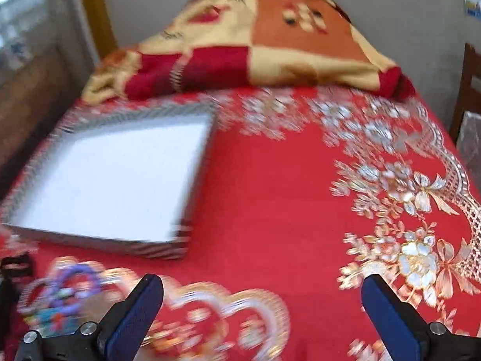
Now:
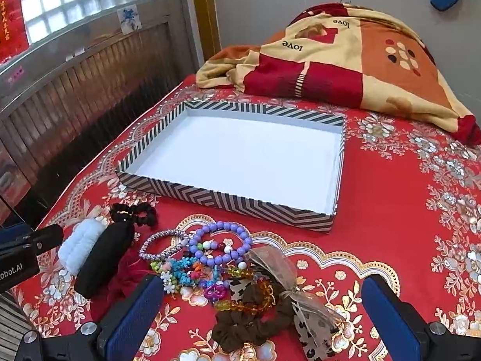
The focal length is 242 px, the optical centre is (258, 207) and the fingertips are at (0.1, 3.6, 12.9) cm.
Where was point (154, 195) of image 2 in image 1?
[36, 241]
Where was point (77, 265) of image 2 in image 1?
out of view
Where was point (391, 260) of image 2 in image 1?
[274, 284]
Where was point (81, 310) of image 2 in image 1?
out of view
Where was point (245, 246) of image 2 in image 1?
[95, 289]
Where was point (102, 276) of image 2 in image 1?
[0, 334]
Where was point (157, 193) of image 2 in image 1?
[37, 238]
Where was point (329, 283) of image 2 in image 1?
[186, 327]
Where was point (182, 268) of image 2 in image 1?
[48, 320]
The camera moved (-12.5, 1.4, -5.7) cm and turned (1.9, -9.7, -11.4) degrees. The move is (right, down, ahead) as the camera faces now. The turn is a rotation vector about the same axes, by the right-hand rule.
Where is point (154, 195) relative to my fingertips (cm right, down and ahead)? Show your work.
Match in image 1: (36, 241)
Lens distortion: too large to triangulate
Depth ≈ 33.9 cm
Right of the camera ≈ -15.5 cm
Down from the camera ≈ -1.8 cm
From the fingertips = (right, down, depth) − fingertips = (-15.5, -1.8, 33.9) − (0.1, 3.6, 12.9) = (-15.6, -5.4, 21.0) cm
Is that point where the fingertips would close? no
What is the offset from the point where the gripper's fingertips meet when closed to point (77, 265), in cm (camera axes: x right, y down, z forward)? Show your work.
Match in image 1: out of view, so can't triangulate
Depth ≈ 23.7 cm
Right of the camera ≈ -22.8 cm
Down from the camera ≈ 7.2 cm
From the fingertips = (right, down, depth) − fingertips = (-22.8, 7.2, 23.7) − (0.1, 3.6, 12.9) = (-22.9, 3.6, 10.8) cm
Is that point where the fingertips would close? no
